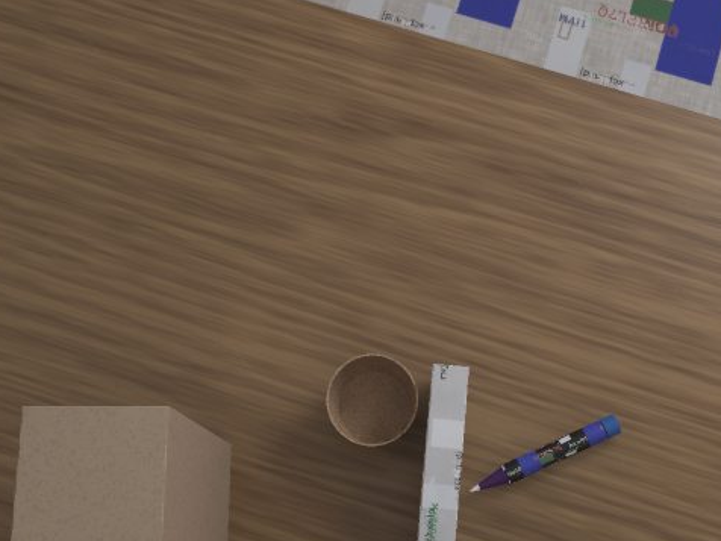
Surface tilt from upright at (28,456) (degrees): 90
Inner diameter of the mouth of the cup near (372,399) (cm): 6.3
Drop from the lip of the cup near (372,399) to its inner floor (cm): 4.4
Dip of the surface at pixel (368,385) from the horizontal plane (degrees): 0
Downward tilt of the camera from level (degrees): 77
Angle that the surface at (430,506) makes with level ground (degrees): 0
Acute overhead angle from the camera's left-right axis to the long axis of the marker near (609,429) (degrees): 24
